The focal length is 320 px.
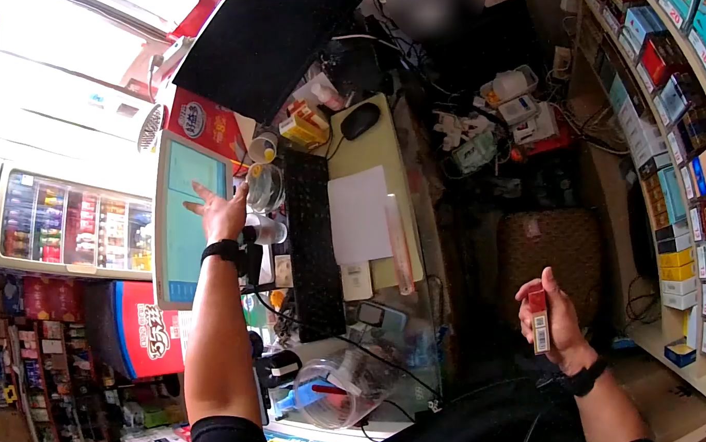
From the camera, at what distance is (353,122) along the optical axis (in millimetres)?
785

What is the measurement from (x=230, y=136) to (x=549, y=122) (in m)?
1.108

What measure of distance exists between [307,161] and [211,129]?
0.900ft

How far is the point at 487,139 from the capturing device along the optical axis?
107.5cm

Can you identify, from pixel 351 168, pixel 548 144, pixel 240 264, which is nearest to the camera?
pixel 240 264

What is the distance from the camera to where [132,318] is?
1710mm

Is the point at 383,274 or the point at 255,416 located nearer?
the point at 255,416

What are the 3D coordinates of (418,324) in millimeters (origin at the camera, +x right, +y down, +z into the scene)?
(174, 270, 792)

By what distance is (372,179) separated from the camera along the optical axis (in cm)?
74.1

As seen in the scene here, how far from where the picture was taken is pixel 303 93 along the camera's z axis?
799 mm

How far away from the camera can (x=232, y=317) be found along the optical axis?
0.392 m

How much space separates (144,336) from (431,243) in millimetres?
1967

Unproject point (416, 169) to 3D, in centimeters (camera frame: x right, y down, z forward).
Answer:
(19.3, -15.4, 94.5)

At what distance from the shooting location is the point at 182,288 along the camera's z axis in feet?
1.781

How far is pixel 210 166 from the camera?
0.700 meters

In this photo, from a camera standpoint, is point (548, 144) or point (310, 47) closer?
point (310, 47)

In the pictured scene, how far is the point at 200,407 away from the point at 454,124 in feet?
3.873

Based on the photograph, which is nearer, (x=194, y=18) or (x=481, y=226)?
(x=194, y=18)

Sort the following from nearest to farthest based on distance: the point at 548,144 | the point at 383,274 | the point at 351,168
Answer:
the point at 383,274 → the point at 351,168 → the point at 548,144

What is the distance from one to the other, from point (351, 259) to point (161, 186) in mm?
451

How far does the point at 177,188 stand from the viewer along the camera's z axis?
591 millimetres

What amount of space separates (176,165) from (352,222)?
0.422 m

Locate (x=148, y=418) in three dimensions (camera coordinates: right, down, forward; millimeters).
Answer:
(-1882, 1918, 2123)
